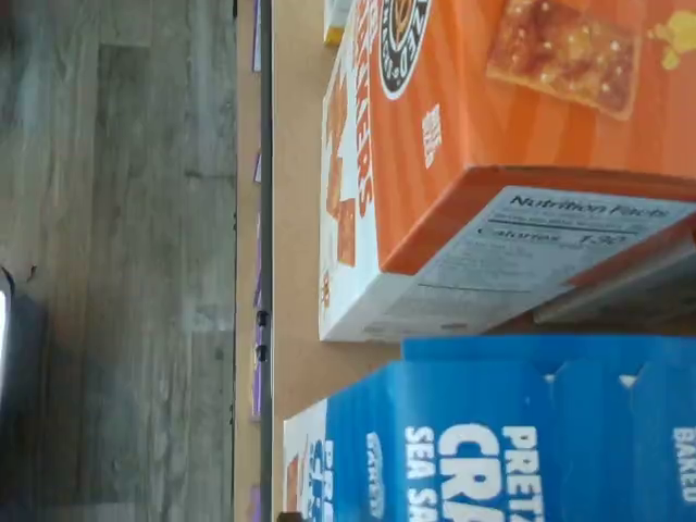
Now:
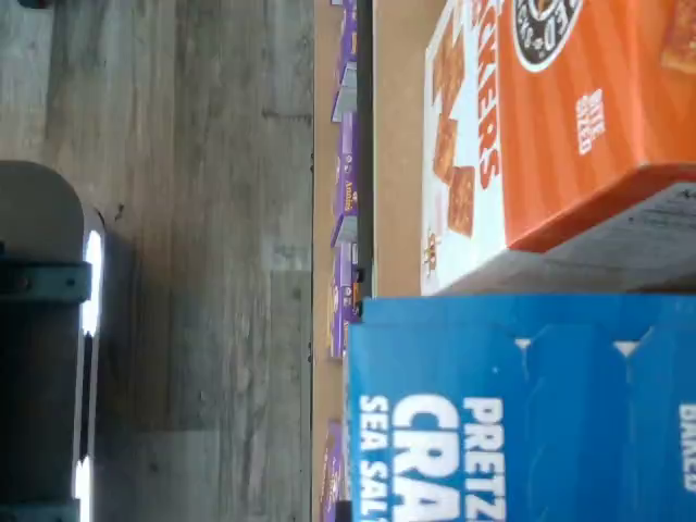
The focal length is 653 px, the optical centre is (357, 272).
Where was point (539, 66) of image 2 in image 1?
[397, 94]
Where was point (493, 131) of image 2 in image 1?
[367, 160]
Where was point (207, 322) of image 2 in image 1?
[122, 386]
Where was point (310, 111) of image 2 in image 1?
[233, 171]
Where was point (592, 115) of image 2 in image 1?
[433, 130]
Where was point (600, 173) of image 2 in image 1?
[440, 182]
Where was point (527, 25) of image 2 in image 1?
[389, 58]
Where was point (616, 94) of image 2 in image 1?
[448, 106]
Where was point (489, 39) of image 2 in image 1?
[364, 77]
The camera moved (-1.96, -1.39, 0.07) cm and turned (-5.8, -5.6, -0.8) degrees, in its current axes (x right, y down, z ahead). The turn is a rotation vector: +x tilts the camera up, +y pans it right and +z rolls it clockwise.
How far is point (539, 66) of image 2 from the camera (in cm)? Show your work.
In image 1: (397, 94)
Lens distortion: small
Corrected for the turn = (397, 94) rotated by (5.8, 5.6, 0.8) degrees = (467, 19)
Shift in x = 467 - 539 = -72 px
Pixels from centre = 467 - 357 = 110 px
Depth = (focal length · move right - pixels from centre · move ahead) / shift = (653 · (-1.96) - 110 · 0.07) / (-72) = (-1279.88 - 7.7) / (-72) = -1287.58 / (-72) = 17.9 cm
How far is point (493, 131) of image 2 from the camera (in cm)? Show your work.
In image 1: (367, 160)
Lens distortion: small
Corrected for the turn = (367, 160) rotated by (5.8, 5.6, 0.8) degrees = (434, 90)
Shift in x = 434 - 493 = -59 px
Pixels from centre = 434 - 357 = 77 px
Depth = (focal length · move right - pixels from centre · move ahead) / shift = (653 · (-1.96) - 77 · 0.07) / (-59) = (-1279.88 - 5.39) / (-59) = -1285.27 / (-59) = 21.8 cm
